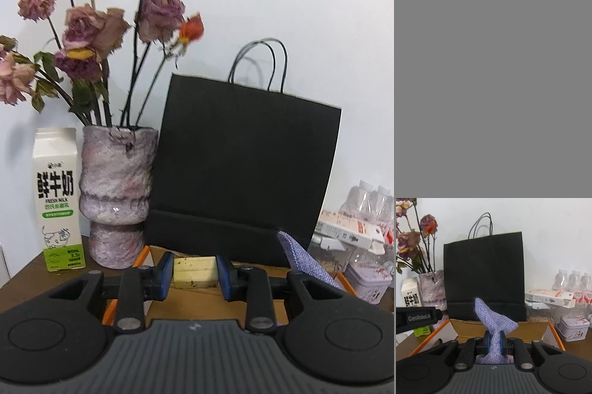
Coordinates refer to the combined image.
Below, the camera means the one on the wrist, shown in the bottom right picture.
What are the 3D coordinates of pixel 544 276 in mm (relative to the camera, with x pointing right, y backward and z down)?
(186, -384, -77)

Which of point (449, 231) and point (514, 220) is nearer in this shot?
point (514, 220)

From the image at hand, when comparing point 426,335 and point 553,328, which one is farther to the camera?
point 426,335

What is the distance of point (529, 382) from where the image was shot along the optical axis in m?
0.038

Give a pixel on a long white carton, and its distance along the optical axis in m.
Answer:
[550,297], 0.278 m

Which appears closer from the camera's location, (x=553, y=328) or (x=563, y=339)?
(x=553, y=328)

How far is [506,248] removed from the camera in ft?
0.902

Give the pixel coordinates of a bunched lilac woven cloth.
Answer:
(494,318)

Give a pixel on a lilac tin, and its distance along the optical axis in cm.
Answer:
[572, 327], 27.3 cm

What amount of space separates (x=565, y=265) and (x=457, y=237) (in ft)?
1.446

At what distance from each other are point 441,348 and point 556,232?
471 mm

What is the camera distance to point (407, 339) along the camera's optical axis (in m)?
0.332

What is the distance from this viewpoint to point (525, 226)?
0.347m

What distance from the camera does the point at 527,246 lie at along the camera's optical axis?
36.7cm

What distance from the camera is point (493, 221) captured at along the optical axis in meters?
0.362

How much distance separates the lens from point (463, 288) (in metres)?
0.332

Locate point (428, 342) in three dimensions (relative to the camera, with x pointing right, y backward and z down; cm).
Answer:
(-17.1, -23.5, 11.4)

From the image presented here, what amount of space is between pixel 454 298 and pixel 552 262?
0.368m

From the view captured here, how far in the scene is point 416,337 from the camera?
351 millimetres

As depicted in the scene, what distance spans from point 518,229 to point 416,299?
0.451m
